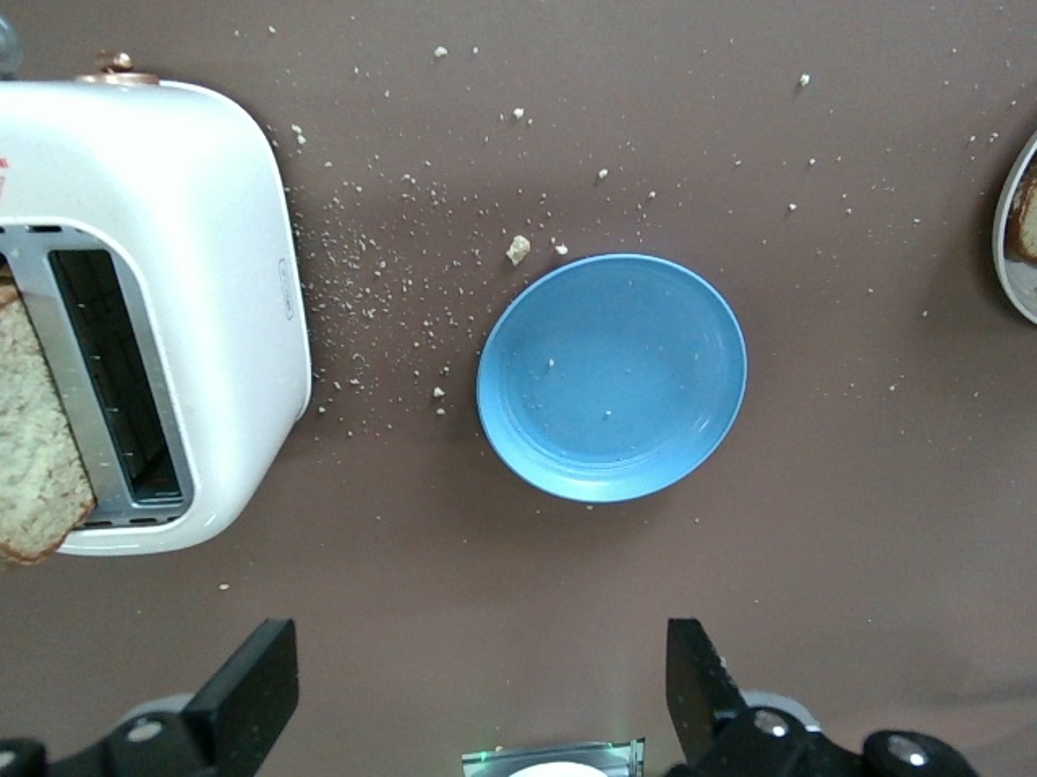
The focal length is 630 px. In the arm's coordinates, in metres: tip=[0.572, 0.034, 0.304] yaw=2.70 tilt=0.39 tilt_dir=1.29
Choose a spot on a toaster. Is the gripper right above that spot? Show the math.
Toaster: pixel (146, 230)
Where the gripper would land: (478, 286)
Error right in the picture: about -0.133 m
Error up in the picture: about 0.078 m
Picture right, in the arm's axes = (cos(yaw), sin(yaw)) = (cos(2.70), sin(2.70)) = (-0.904, 0.427)
Picture up, in the arm's axes = (-sin(yaw), cos(yaw)) = (-0.427, -0.904)
Move = error right * picture right + error up * picture up = -0.133 * (-0.904, 0.427) + 0.078 * (-0.427, -0.904) = (0.087, -0.127) m
Target = tip + move = (0.572, 0.034) + (0.087, -0.127) = (0.659, -0.093) m
Distance to move = sqrt(0.087^2 + (-0.127)^2) = 0.154 m
Lined up (within 0.02 m)? 0.154 >= 0.02, so no
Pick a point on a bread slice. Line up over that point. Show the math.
Bread slice: pixel (44, 484)
Where the gripper would land: (478, 286)
Error right in the picture: about -0.194 m
Error up in the picture: about -0.027 m
Picture right, in the arm's axes = (cos(yaw), sin(yaw)) = (cos(2.70), sin(2.70)) = (-0.904, 0.427)
Picture up, in the arm's axes = (-sin(yaw), cos(yaw)) = (-0.427, -0.904)
Move = error right * picture right + error up * picture up = -0.194 * (-0.904, 0.427) + (-0.027) * (-0.427, -0.904) = (0.187, -0.058) m
Target = tip + move = (0.572, 0.034) + (0.187, -0.058) = (0.759, -0.024) m
Distance to move = sqrt(0.187^2 + (-0.058)^2) = 0.196 m
Lined up before the move (within 0.02 m)? 0.196 >= 0.02, so no
